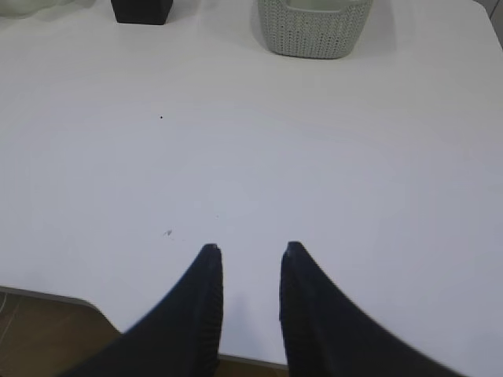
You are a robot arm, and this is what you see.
**Question:** Compared with the jaws, is the basket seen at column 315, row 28 on the left or the right? Tell me briefly.
**Answer:** Right, I think.

**Question:** How far past the fingertips, in the pointing direction, is the basket in metres? No need to be exact. Tell me briefly.
**Answer:** Something like 0.42 meters.

**Question:** Vertical misalignment, gripper frame, to the basket: how much and which way in metres? No need to be exact. Tell me briefly.
**Answer:** I'd say 0.04 meters up.

